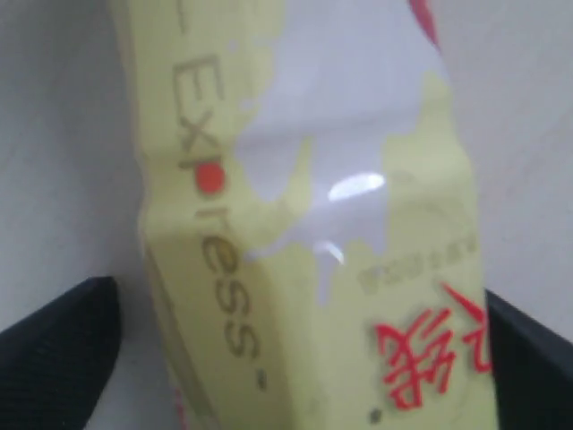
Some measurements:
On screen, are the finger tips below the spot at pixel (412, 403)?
No

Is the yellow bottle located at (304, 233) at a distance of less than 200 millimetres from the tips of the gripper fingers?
Yes

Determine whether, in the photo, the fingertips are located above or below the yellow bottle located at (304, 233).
Below

